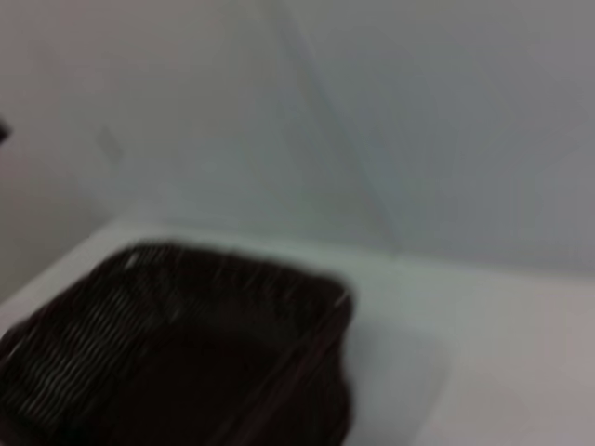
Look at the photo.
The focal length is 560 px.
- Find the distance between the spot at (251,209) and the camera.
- Around 27.7 in.
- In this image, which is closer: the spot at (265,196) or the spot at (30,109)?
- The spot at (265,196).
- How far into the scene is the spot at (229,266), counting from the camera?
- Around 20.2 in.
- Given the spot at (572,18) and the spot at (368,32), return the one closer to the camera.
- The spot at (572,18).
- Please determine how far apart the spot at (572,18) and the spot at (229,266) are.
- Around 13.0 in.
